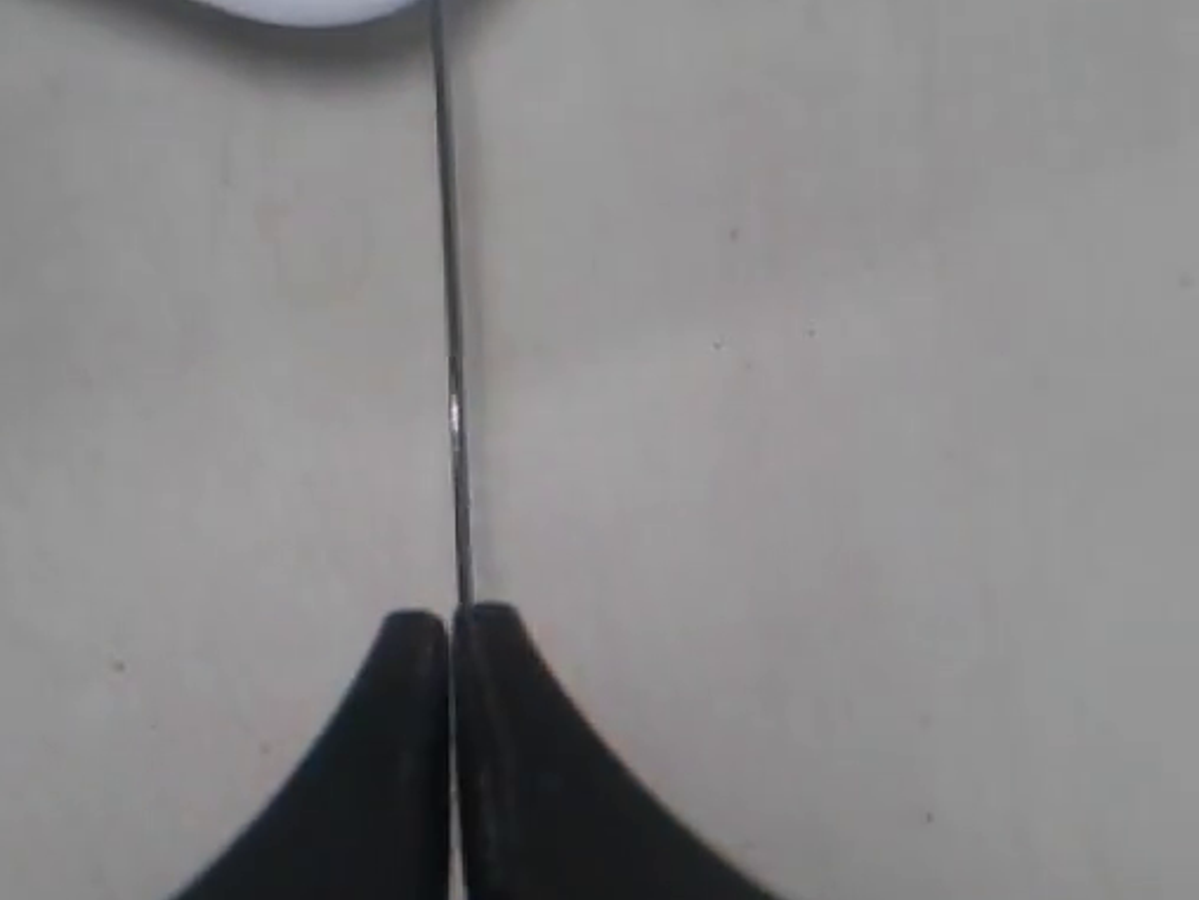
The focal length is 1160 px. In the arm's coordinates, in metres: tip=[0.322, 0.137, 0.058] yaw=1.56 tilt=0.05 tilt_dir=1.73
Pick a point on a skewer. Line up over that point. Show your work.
Skewer: pixel (449, 220)
Where the gripper would land: (420, 434)
Gap right in the picture: about 0.004 m
Gap up in the picture: about 0.035 m
Picture right, in the arm's axes = (cos(yaw), sin(yaw)) = (cos(1.56), sin(1.56)) = (0.011, 1.000)
Picture up, in the arm's axes = (-sin(yaw), cos(yaw)) = (-1.000, 0.011)
Move = gap right * picture right + gap up * picture up = 0.004 * (0.011, 1.000) + 0.035 * (-1.000, 0.011) = (-0.035, 0.004) m
Target = tip + move = (0.322, 0.137) + (-0.035, 0.004) = (0.287, 0.141) m
Distance to move = sqrt((-0.035)^2 + 0.004^2) = 0.035 m
Lined up to begin with (within 0.02 m)? 0.035 >= 0.02, so no
